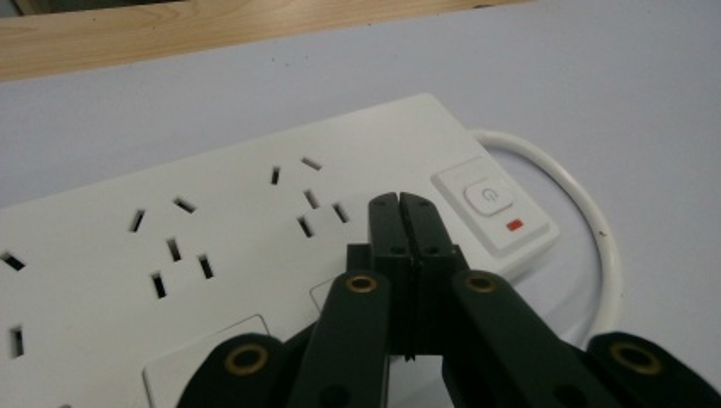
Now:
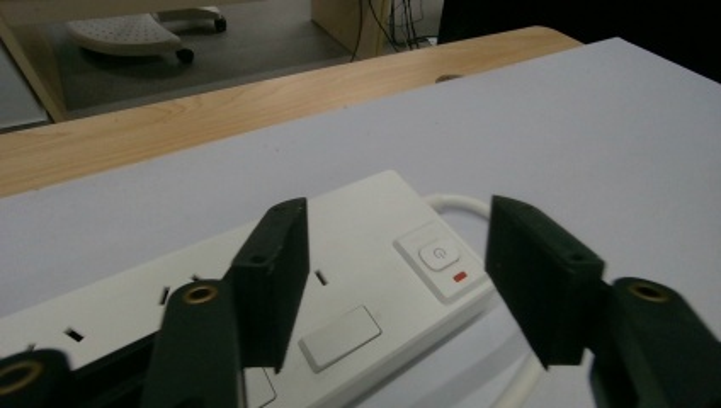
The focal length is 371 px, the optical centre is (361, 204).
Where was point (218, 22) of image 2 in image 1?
out of view
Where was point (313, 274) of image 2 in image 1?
[332, 209]
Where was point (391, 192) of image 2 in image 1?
[429, 120]
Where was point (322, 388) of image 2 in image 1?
hidden
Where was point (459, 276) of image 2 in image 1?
[514, 224]
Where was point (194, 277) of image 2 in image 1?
[179, 203]
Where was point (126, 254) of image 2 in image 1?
[97, 171]
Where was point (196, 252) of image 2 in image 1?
[181, 170]
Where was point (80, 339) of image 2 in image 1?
[20, 267]
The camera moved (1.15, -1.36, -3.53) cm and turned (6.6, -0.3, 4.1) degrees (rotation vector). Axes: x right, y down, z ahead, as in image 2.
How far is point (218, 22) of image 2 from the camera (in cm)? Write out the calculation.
Same point in image 1: out of view, so can't triangulate
Depth ≈ 181.5 cm
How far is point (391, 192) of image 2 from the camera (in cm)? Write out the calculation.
Same point in image 1: (429, 120)
Lens distortion: small
Without the rotation = (429, 120) rotated by (-6.6, 0.3, -4.1) degrees = (425, 159)
Parallax in x = 425 - 391 = 34 px
Pixels from centre = 425 - 361 = 64 px
Depth = (focal length * move right - pixels from centre * move ahead) / parallax = (371 * 1.15 - 64 * (-3.53)) / 34 = (426.65 - (-225.92)) / 34 = 652.57 / 34 = 19.2 cm
